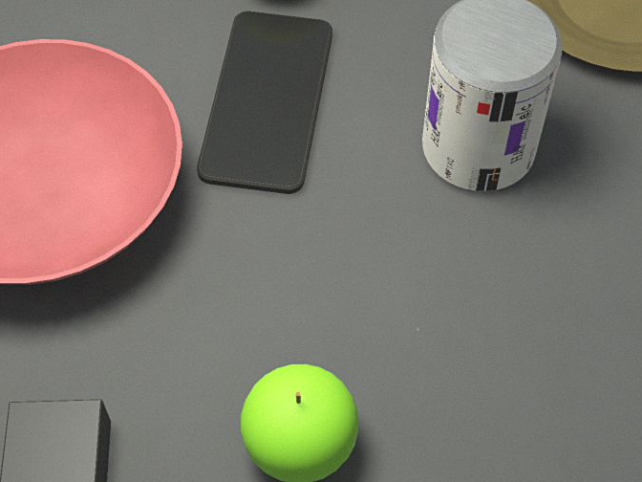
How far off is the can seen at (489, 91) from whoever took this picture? It's 26.2 inches away.
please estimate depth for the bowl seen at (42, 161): About 30.1 inches.
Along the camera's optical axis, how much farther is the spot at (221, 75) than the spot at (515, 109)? Something like 4.6 inches.
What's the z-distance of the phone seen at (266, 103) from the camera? Approximately 30.8 inches.
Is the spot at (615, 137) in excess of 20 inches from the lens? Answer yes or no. yes
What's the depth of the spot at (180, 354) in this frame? It's roughly 27.5 inches from the lens.
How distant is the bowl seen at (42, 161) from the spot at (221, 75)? My estimate is 5.1 inches.
